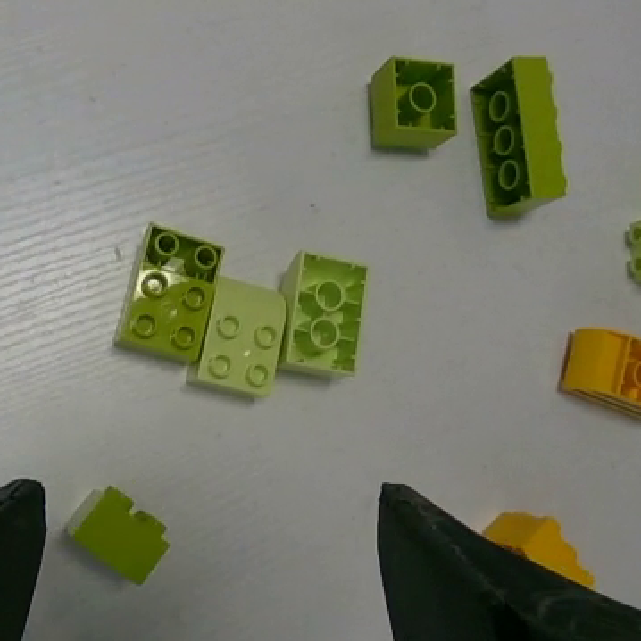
[request] Along the approach direction, how far must the gripper still advance to reach the small brick? No need to be exact.
[reply] Roughly 48 mm.
[request] The small brick, relative to the gripper: left side or right side?
[reply] Left.
